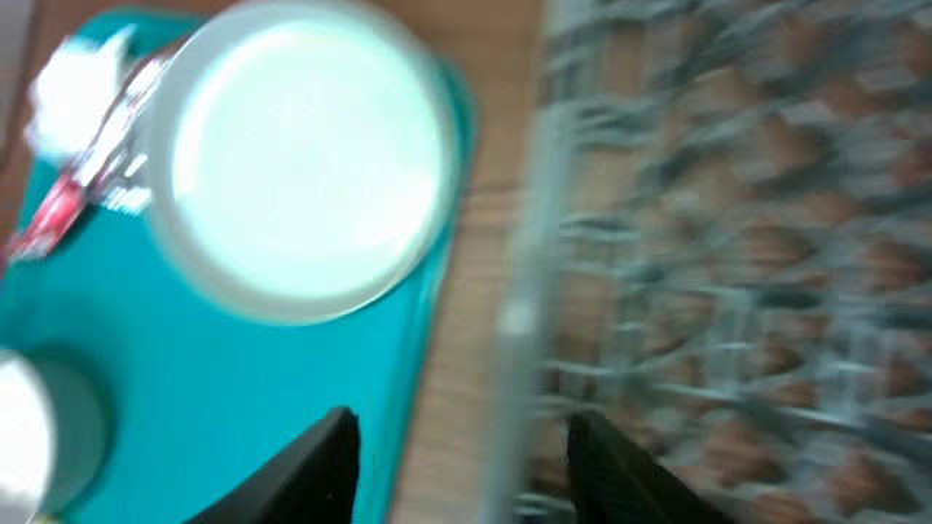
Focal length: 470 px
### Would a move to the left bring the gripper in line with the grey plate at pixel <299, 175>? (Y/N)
Y

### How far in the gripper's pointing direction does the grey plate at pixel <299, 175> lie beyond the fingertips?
21.6 cm.

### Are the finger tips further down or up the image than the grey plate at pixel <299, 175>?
Down.

